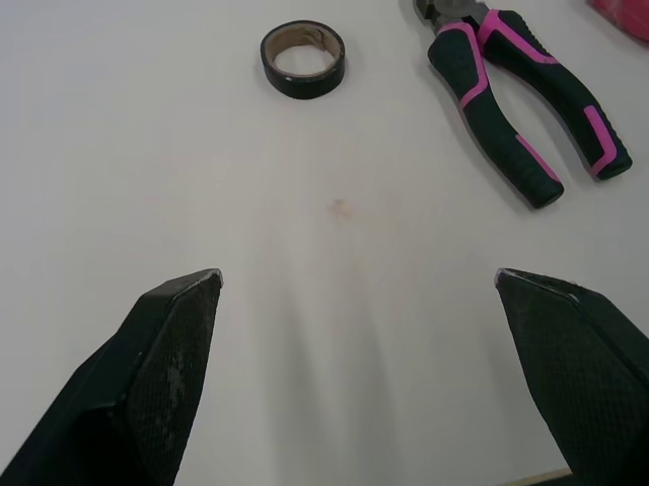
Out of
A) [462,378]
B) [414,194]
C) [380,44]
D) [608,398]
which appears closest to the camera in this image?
[608,398]

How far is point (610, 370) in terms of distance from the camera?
6.2 centimetres

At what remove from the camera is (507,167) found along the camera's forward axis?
17.2cm

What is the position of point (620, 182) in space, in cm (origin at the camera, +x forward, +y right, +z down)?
(17.7, 13.2, -2.8)

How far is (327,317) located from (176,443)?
99 millimetres

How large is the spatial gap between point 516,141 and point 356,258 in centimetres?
8.6

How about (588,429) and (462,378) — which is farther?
(462,378)

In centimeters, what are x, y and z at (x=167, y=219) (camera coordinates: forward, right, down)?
(18.2, -7.3, -1.1)

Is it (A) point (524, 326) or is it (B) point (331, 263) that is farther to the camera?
(B) point (331, 263)

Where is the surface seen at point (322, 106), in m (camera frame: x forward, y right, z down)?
(0.199, -0.002, -0.069)

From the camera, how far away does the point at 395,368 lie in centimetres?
15.7

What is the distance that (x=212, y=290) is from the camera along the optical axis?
9.7 cm

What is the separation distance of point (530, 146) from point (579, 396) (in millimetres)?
145

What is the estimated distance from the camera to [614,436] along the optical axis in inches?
2.43

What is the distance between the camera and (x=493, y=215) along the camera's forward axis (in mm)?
175

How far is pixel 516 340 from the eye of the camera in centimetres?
9.3

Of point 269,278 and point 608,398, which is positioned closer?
point 608,398

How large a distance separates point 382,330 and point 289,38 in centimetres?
15.7

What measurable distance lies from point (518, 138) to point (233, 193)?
12.9cm

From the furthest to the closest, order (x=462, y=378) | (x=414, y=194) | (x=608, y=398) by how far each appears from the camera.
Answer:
(x=414, y=194)
(x=462, y=378)
(x=608, y=398)

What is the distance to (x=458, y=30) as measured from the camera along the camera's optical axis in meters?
0.19

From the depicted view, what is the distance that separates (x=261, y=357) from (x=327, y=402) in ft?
0.10

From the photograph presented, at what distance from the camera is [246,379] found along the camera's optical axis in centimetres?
15.7
